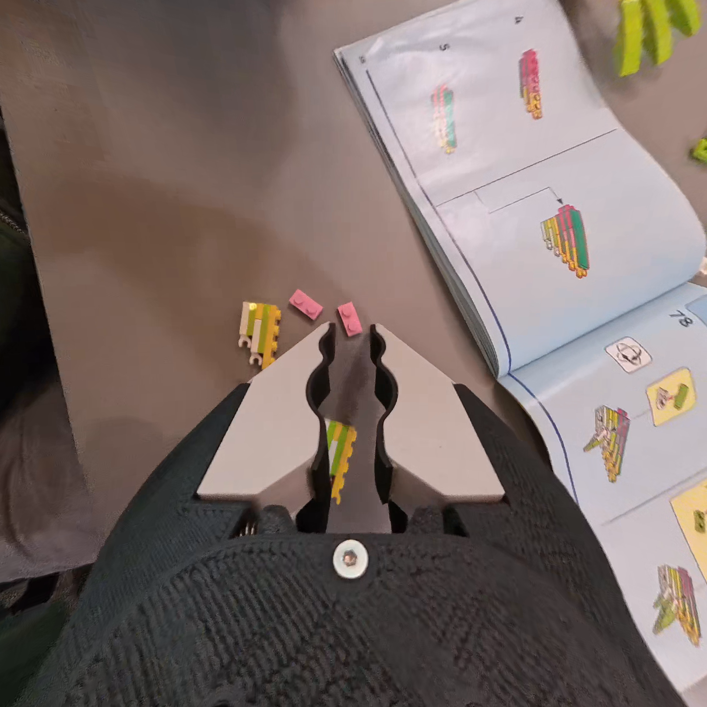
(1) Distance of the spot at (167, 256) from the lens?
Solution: Its depth is about 15.1 cm.
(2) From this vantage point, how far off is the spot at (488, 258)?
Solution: The camera is 15.2 cm from the spot at (488, 258).
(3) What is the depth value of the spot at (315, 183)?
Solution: The depth is 15.8 cm.
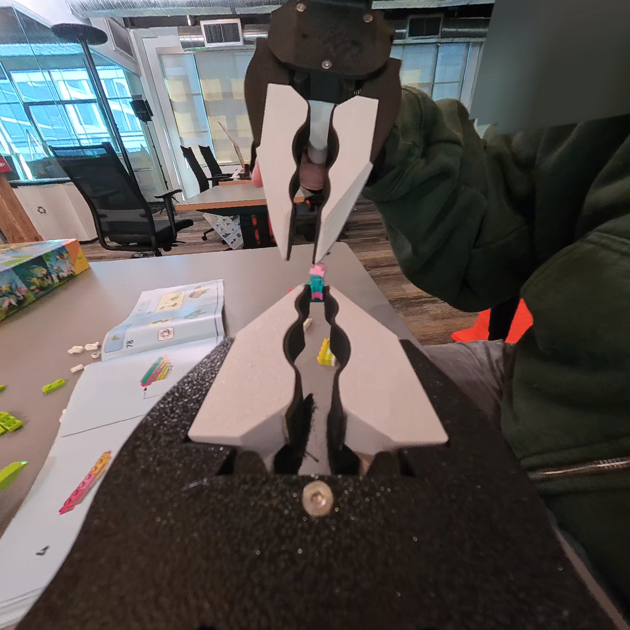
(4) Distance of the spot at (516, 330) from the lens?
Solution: Its depth is about 101.5 cm.
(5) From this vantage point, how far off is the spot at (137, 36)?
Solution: The camera is 488.8 cm from the spot at (137, 36).
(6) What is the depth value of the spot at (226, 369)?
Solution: The depth is 8.2 cm.
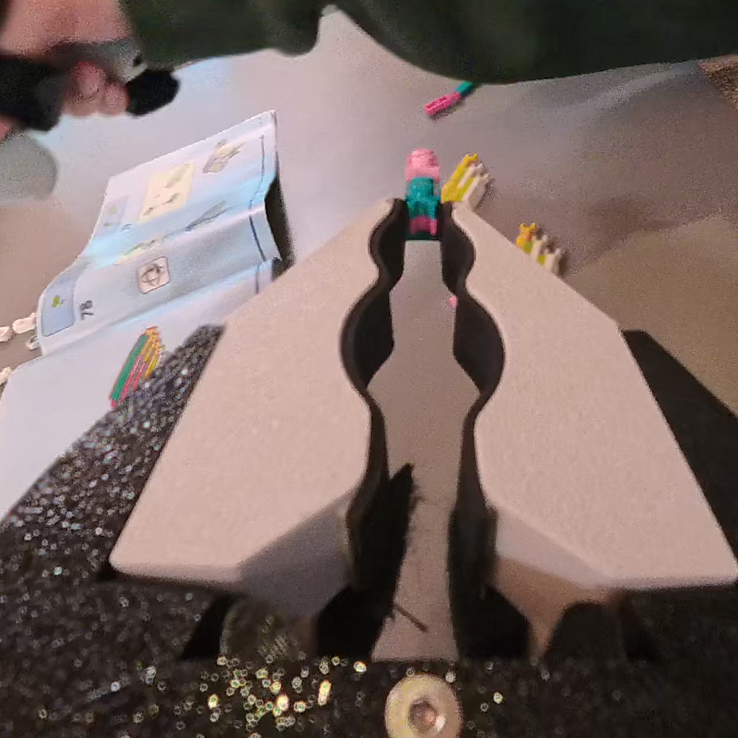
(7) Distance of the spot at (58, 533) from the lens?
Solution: Its depth is about 7.3 cm.
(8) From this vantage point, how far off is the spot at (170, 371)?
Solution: The camera is 9.1 cm from the spot at (170, 371).
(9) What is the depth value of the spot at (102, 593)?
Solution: The depth is 6.8 cm.
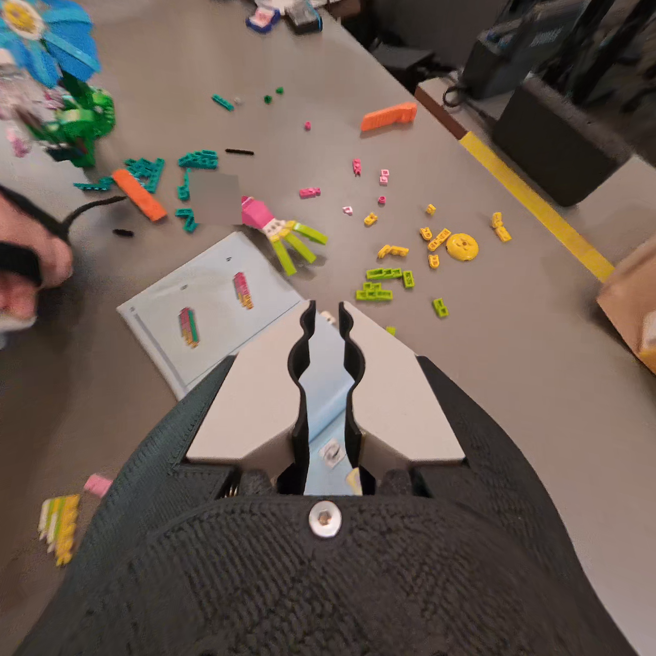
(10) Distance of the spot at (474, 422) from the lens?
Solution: Its depth is about 7.2 cm.
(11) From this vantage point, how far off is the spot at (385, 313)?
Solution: The camera is 24.8 cm from the spot at (385, 313).
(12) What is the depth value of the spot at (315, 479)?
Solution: The depth is 18.7 cm.
